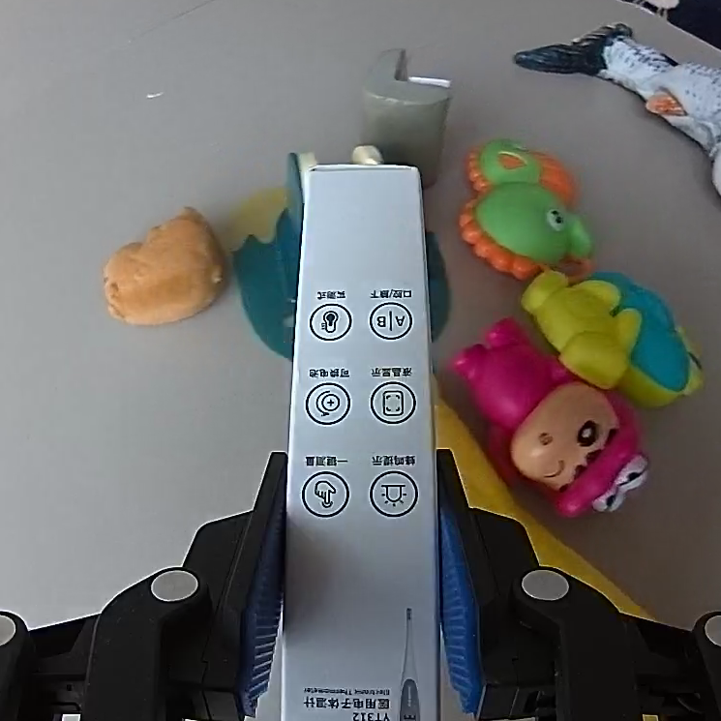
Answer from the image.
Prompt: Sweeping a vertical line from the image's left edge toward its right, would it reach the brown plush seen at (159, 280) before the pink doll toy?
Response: yes

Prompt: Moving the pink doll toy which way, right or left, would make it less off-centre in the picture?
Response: left

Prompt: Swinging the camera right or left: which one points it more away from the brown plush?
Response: right

